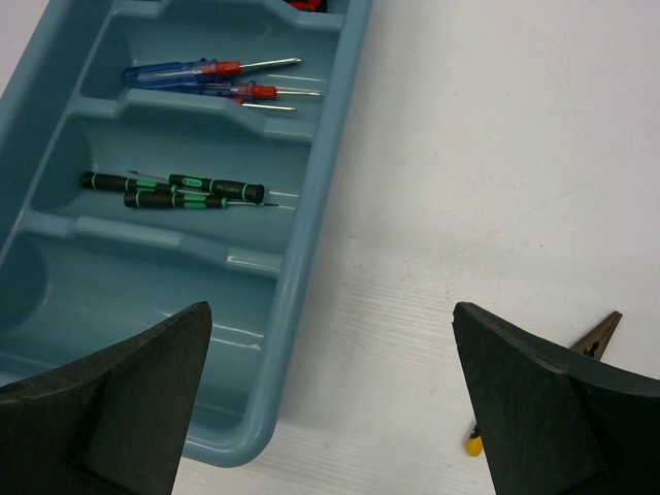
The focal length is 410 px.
1. If you cut the picture in two and binned the half without the part of the tray at [95, 270], which half, left or right, did you bin?
right
2. Which side edge, right or left, would the tray at [95, 270] leave the frame through if it took the shortest horizontal path out?
left
